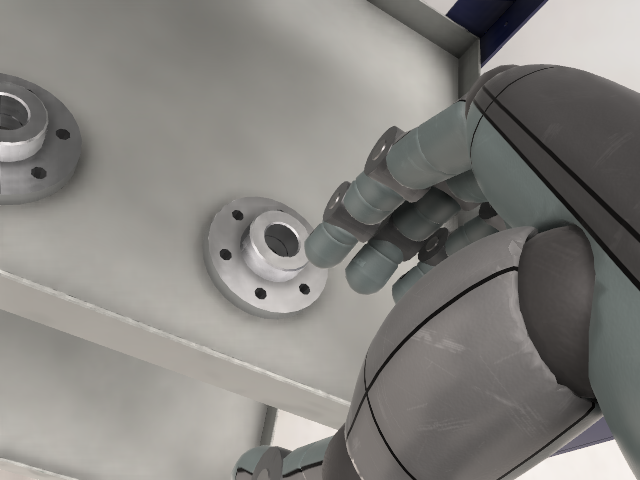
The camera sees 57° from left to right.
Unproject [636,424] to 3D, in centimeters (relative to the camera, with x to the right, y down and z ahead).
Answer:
(3.7, 2.1, 6.8)

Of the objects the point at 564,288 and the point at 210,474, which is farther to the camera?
the point at 210,474

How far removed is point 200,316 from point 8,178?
120 millimetres

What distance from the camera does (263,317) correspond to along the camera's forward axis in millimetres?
343

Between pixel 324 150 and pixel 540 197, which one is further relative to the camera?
pixel 324 150

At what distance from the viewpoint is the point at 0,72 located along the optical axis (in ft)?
1.105

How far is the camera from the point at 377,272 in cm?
22.4

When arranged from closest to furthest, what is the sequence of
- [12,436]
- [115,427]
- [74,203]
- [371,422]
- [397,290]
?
1. [371,422]
2. [397,290]
3. [74,203]
4. [12,436]
5. [115,427]

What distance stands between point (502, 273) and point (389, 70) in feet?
1.593

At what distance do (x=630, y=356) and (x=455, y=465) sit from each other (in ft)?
0.121

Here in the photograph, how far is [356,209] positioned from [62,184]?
0.192 m

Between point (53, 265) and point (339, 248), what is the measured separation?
16.3 cm

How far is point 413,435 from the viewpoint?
0.096 m

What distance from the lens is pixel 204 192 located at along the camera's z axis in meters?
0.367

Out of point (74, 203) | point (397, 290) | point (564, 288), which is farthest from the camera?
point (74, 203)

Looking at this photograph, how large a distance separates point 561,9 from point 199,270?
597 millimetres

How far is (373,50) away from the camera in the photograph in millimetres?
547

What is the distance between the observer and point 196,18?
445mm

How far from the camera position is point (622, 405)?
7.0 centimetres

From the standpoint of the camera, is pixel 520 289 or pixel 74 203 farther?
pixel 74 203

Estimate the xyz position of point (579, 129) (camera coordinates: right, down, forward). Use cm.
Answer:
(4.3, -1.8, 9.7)

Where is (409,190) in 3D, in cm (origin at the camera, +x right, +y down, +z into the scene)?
(2.9, -1.6, 19.1)

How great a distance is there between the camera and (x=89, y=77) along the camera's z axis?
36.7cm
